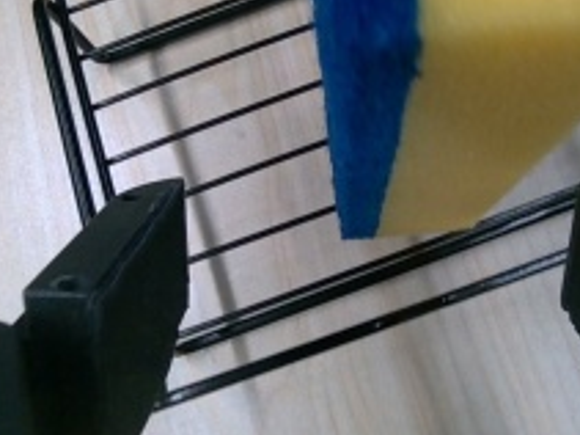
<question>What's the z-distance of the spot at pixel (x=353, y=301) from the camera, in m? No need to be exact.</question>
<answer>Roughly 0.19 meters.</answer>
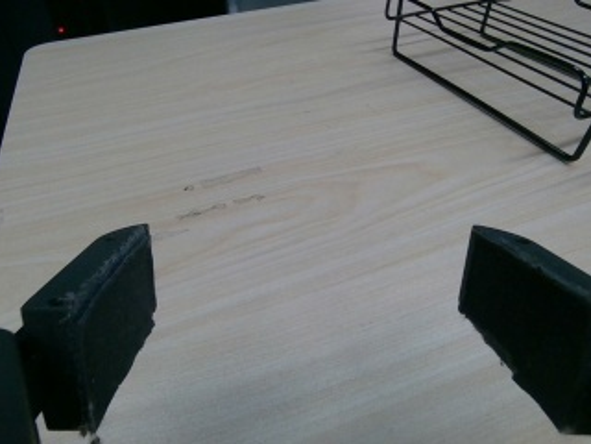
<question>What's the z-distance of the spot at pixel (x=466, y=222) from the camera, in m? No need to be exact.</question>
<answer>Roughly 0.23 meters.</answer>
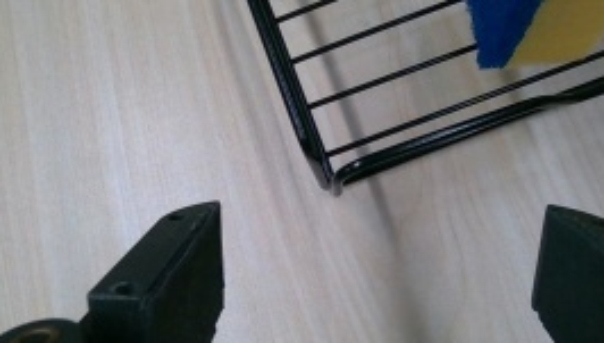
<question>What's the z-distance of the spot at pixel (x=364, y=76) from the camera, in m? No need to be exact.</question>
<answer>Roughly 0.20 meters.</answer>
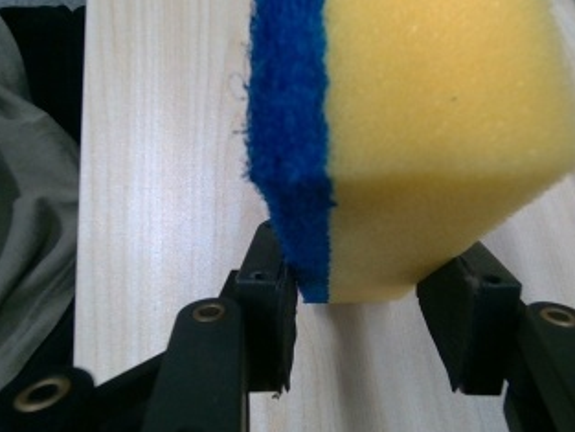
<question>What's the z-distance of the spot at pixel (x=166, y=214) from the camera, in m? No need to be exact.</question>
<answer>Roughly 0.16 meters.</answer>
